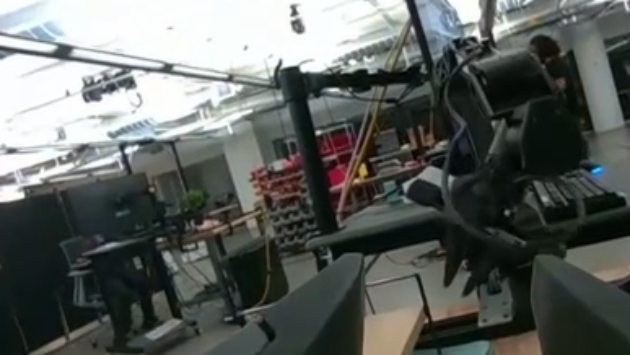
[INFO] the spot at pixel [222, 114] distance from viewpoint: 5.51 m
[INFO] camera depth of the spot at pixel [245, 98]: 5.50 m
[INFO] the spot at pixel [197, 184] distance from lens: 5.38 m
